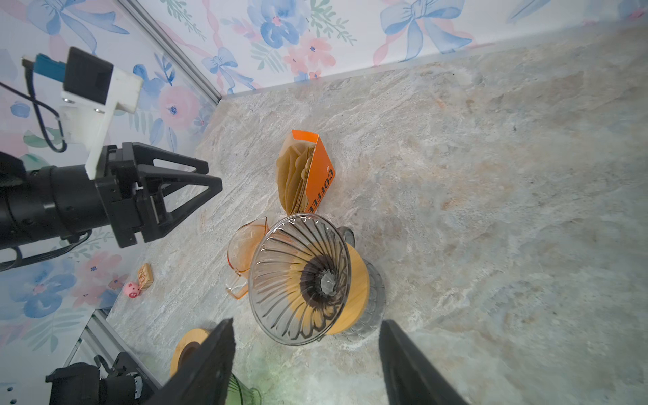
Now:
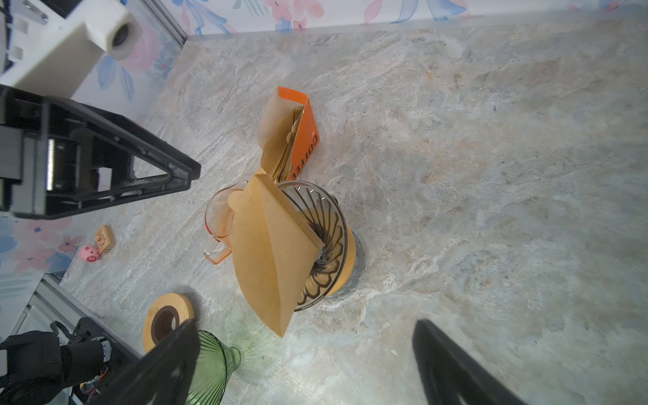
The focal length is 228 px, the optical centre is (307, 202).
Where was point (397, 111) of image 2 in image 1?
[410, 140]
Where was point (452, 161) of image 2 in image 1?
[473, 185]
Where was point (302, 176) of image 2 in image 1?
[320, 209]
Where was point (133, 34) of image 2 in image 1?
moved
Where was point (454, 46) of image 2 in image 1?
[463, 74]
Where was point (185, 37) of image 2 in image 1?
[220, 97]
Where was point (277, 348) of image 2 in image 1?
[297, 391]
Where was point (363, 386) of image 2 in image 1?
out of view
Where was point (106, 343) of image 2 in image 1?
[138, 379]
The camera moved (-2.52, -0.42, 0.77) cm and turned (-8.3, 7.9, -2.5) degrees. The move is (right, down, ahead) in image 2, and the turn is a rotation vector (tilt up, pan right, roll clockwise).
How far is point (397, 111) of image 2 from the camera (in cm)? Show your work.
Same point in image 1: (410, 140)
Lens distortion: small
Without the rotation = (410, 140) rotated by (8.3, -7.9, 2.5) degrees = (381, 111)
Disparity in x = 381 − 397 = -16 px
Pixels from centre = 381 − 307 = 74 px
Depth = (focal length × move right − pixels from centre × move ahead) ÷ disparity = (228 × (-2.52) − 74 × 0.77) ÷ (-16) = (-574.56 − 56.98) ÷ (-16) = -631.54 ÷ (-16) = 39.5 cm
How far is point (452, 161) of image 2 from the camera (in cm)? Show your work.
Same point in image 1: (473, 185)
Lens distortion: small
Without the rotation = (473, 185) rotated by (8.3, -7.9, 2.5) degrees = (433, 160)
Disparity in x = 433 − 452 = -19 px
Pixels from centre = 433 − 307 = 126 px
Depth = (focal length × move right − pixels from centre × move ahead) ÷ disparity = (228 × (-2.52) − 126 × 0.77) ÷ (-19) = (-574.56 − 97.02) ÷ (-19) = -671.58 ÷ (-19) = 35.3 cm
